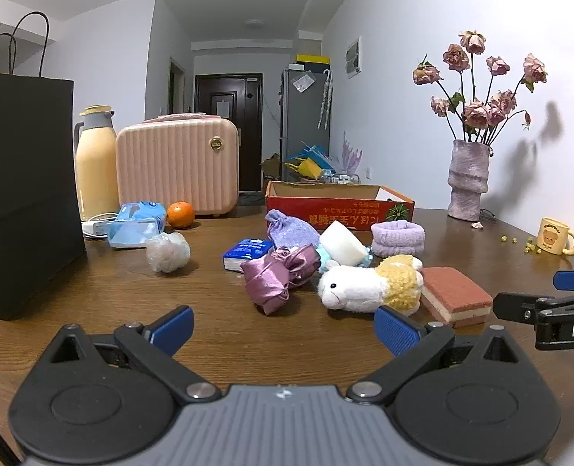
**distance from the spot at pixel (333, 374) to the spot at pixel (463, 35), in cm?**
83.3 cm

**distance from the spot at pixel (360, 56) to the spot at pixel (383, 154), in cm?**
99.5 cm

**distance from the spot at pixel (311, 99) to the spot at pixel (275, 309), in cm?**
318.0 cm

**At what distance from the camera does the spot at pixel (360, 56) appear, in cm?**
202.4 cm

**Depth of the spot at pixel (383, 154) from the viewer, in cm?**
181.3 cm

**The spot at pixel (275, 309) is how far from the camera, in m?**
0.303 m

